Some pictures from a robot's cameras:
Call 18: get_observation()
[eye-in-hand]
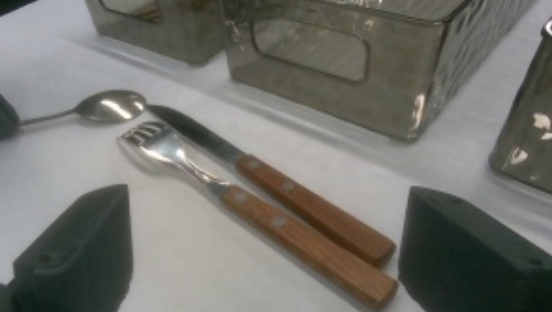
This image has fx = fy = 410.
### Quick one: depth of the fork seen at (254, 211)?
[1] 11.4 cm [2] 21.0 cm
2

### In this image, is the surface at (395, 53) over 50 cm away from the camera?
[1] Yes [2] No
2

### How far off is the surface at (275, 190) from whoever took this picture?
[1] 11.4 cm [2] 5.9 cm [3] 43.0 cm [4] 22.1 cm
4

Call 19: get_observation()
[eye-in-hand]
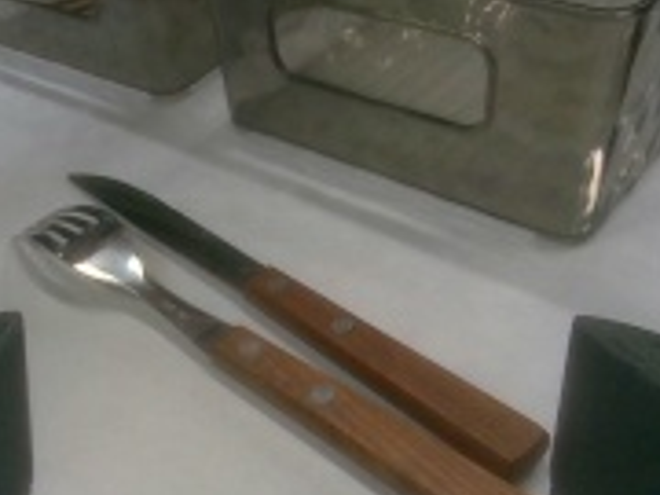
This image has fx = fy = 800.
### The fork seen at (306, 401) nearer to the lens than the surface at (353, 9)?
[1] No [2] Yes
2

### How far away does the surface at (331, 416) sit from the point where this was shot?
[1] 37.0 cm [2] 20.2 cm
2

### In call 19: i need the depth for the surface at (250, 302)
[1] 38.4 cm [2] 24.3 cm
2

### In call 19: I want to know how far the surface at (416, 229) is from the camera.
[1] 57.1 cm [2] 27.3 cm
2

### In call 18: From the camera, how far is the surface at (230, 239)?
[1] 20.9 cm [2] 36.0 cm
1

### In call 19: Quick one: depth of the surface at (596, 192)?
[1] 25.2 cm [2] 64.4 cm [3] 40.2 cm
1

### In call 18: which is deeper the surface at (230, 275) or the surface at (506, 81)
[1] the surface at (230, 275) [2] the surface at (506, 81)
2

